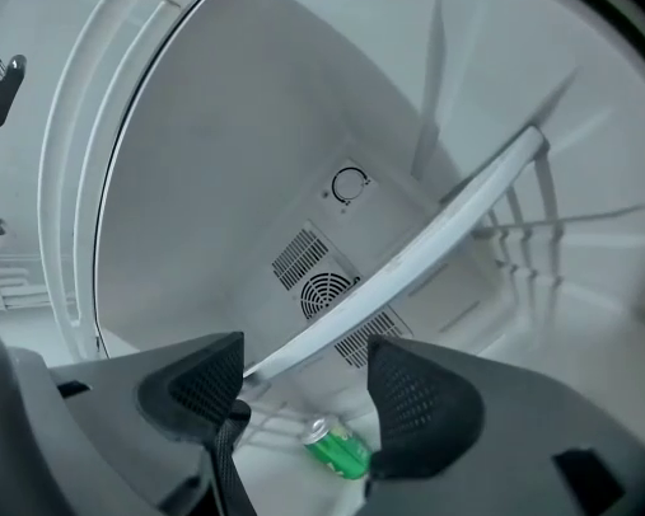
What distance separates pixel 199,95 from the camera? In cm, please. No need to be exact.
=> 8
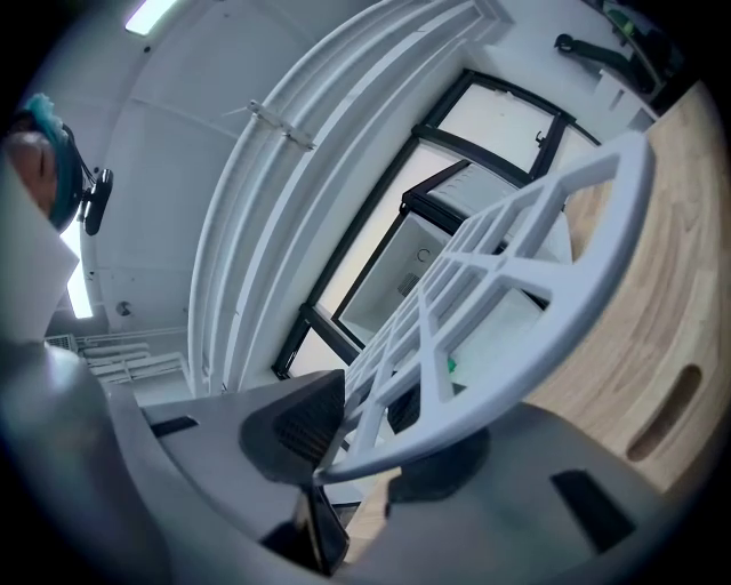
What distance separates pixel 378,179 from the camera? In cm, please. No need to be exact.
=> 112
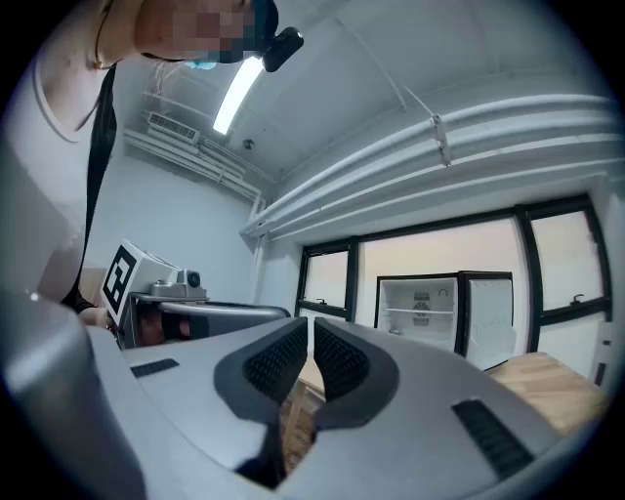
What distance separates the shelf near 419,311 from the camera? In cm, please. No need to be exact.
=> 67
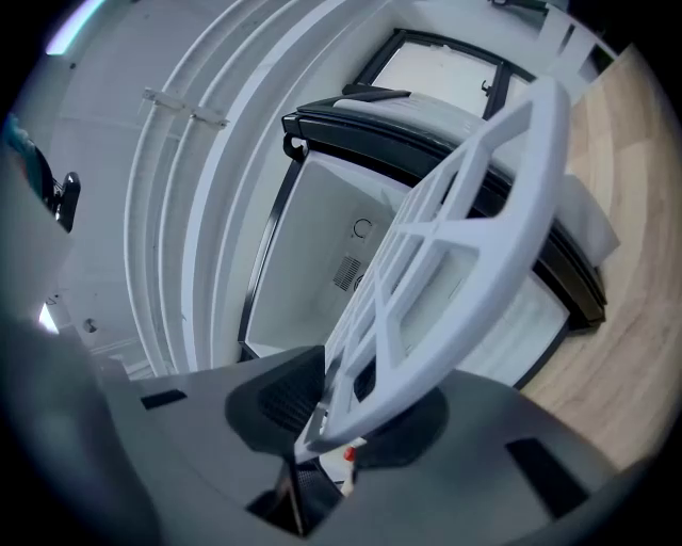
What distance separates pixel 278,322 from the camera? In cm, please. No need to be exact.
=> 35
